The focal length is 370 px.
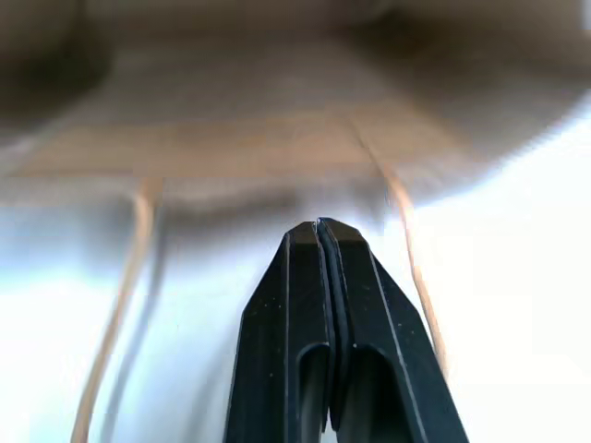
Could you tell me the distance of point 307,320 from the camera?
0.060 metres

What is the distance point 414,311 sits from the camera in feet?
0.201

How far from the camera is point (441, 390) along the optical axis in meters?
0.052

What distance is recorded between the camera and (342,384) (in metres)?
0.061

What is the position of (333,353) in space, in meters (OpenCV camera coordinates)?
(0.007, 0.021, 0.059)

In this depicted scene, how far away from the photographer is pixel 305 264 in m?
0.069

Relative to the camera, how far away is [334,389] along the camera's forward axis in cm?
6.2

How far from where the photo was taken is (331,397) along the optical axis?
6.3 centimetres

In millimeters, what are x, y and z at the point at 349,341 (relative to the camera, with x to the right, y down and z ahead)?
(9, 19, 58)

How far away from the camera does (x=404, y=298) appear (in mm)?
64

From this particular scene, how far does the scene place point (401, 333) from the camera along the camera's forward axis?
57mm
